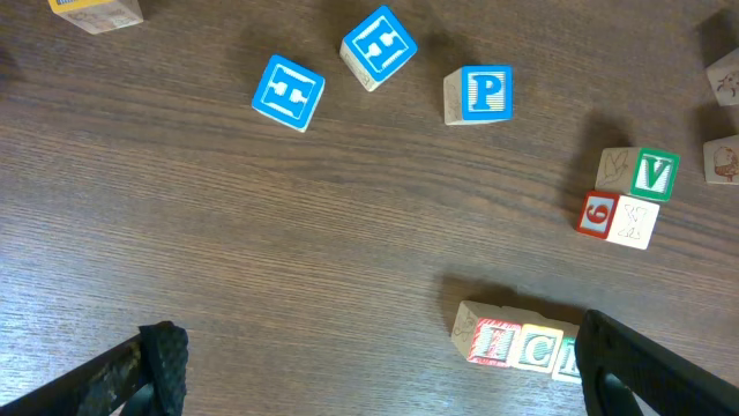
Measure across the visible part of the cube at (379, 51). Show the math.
Actual size ~ 3.0 cm
Edges: (359, 26), (395, 70)
Size in pixels = sqrt((395 - 359)**2 + (70 - 26)**2) = 57 px
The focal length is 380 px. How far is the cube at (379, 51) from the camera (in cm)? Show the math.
Depth = focal length * actual size / size in pixels = 380 * 3.0 / 57 = 20.0 cm
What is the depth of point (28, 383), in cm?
22.8
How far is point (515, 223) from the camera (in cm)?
25.9
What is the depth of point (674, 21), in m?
0.26
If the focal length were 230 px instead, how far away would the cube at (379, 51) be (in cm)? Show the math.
Depth = focal length * actual size / size in pixels = 230 * 3.0 / 57 = 12.1 cm
